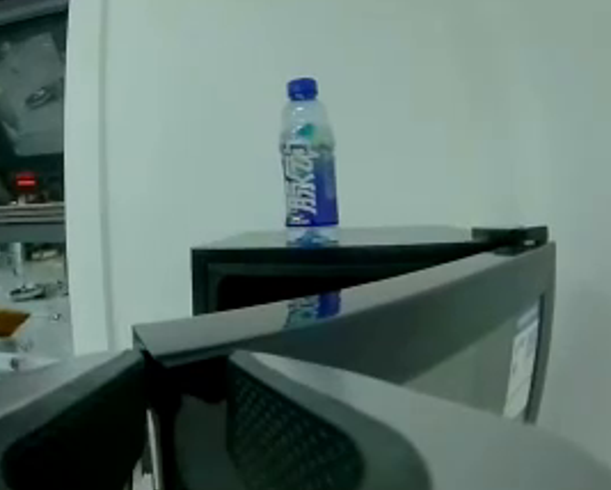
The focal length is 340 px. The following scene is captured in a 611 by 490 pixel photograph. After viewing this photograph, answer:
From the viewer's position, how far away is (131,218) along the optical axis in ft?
2.348

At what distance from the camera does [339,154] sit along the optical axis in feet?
2.541

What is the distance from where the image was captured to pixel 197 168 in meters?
0.726

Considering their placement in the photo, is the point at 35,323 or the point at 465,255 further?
the point at 35,323

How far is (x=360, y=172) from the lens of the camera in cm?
78.6

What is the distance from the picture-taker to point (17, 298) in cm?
105.9

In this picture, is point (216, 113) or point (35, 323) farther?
point (35, 323)

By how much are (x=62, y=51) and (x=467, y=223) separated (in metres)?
1.354

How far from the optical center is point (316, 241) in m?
0.425

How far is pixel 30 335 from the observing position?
1.157 m

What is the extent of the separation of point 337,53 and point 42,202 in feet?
3.376

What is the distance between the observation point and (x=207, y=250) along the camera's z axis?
15.68 inches

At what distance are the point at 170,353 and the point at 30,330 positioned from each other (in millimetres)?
1546

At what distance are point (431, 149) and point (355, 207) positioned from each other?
0.229 metres

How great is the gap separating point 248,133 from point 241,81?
12.7 centimetres

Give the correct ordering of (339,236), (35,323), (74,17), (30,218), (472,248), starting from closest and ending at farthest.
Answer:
(472,248) < (339,236) < (74,17) < (30,218) < (35,323)

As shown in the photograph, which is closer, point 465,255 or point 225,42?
point 465,255

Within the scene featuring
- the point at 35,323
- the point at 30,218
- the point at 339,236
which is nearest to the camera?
the point at 339,236

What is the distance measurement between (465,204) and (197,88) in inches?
27.04

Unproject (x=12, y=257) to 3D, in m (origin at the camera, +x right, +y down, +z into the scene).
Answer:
(-1.078, 0.090, 0.994)

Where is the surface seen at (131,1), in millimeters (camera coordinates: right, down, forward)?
(-406, -618, 654)

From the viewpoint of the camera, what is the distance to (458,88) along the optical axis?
0.809 meters

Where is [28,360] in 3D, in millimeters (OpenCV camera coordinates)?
(-1139, 562, 1160)
